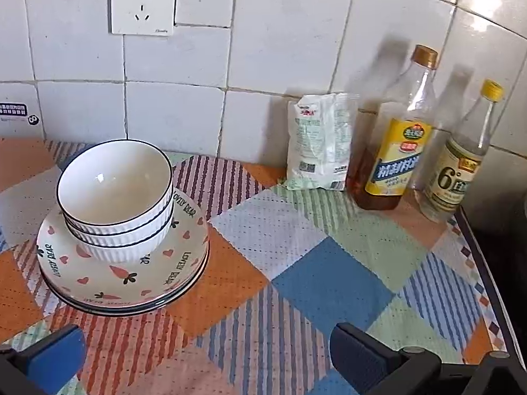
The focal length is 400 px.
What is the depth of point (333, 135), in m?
0.534
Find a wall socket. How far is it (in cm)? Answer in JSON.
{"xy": [143, 0], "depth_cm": 44.8}
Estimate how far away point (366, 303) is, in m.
0.455
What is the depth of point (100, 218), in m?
0.376
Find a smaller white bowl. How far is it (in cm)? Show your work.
Position in the image: (122, 253)
Opposite edges: (91, 254), (166, 236)
Size in pixels = sqrt((166 - 91)^2 + (254 - 236)^2) = 77 px
Physical size ≈ 8.7 cm
Depth = focal length * physical size / size in pixels = 400 * 8.7 / 77 = 45.2 cm
